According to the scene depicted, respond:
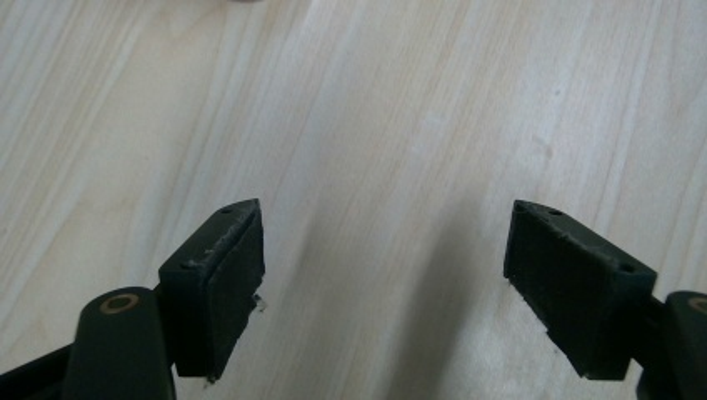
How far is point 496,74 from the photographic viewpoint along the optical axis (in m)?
0.13

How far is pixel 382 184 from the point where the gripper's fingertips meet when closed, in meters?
0.02

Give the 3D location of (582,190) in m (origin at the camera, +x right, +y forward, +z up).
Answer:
(0.077, 0.122, 0.003)

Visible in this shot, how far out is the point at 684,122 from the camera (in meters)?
0.12

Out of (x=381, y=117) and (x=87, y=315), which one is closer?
(x=87, y=315)

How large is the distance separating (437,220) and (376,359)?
0.166ft

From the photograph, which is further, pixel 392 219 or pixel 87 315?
pixel 392 219

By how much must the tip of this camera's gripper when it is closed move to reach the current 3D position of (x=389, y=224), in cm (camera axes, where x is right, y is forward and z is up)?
(0.3, 1.1, -0.1)

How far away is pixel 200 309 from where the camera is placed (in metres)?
0.07

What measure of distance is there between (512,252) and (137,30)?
0.507 feet

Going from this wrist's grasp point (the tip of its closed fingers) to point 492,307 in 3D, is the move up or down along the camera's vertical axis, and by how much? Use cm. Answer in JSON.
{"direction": "down", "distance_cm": 2.8}

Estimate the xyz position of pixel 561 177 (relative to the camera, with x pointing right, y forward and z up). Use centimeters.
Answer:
(7.1, 12.3, 0.8)

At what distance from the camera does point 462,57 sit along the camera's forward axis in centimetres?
13.0

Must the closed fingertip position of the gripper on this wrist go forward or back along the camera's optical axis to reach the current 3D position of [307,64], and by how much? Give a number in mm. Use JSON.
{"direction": "forward", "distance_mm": 19}

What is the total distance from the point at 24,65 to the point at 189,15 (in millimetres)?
68

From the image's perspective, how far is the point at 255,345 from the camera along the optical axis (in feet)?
0.40

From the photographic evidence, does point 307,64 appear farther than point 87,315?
Yes

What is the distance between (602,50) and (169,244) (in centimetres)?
16.8

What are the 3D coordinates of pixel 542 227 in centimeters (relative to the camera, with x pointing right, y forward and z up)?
(4.3, 8.2, -0.6)

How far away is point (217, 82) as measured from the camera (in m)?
0.13

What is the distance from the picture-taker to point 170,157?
0.13m

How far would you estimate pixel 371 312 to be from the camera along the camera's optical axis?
4.80 inches

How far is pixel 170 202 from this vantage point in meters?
0.13

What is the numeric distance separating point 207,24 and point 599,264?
0.15 metres

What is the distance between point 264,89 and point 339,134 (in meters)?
0.03
